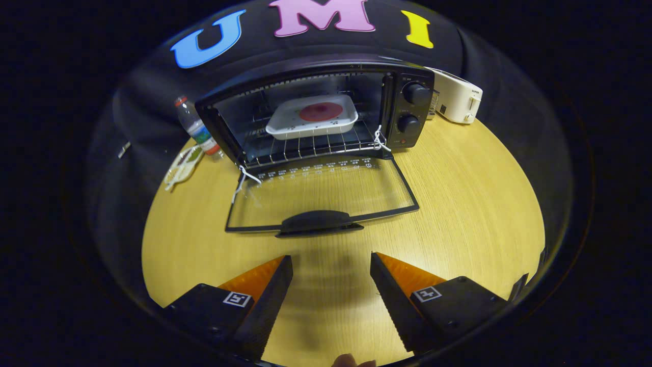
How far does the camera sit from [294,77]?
0.15 meters

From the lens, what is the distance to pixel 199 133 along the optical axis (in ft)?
0.84

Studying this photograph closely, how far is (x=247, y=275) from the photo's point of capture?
0.10m

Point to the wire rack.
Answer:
(305, 146)

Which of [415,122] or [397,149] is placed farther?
[397,149]

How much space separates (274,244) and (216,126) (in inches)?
8.86

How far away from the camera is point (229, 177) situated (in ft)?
1.03

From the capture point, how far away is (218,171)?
333 mm

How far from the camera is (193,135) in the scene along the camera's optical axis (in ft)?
0.83

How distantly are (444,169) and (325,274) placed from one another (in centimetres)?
29.4

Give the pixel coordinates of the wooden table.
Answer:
(484, 203)

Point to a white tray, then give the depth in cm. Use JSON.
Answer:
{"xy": [285, 127], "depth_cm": 23.4}

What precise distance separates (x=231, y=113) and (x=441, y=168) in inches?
15.61

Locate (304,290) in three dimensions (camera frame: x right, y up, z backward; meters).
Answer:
(-0.034, -0.153, -0.182)

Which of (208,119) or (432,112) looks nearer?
(208,119)

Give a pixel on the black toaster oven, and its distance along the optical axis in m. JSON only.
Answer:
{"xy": [407, 107], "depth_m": 0.195}

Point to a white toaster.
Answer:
(458, 96)

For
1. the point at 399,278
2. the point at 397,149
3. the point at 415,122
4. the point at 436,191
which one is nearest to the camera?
the point at 399,278

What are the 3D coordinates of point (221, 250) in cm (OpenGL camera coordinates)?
(-18.7, -11.9, -22.5)

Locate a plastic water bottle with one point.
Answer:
(196, 127)

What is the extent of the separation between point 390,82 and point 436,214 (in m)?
0.23

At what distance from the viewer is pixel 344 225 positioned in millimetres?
223

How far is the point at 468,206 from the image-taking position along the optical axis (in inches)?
8.45
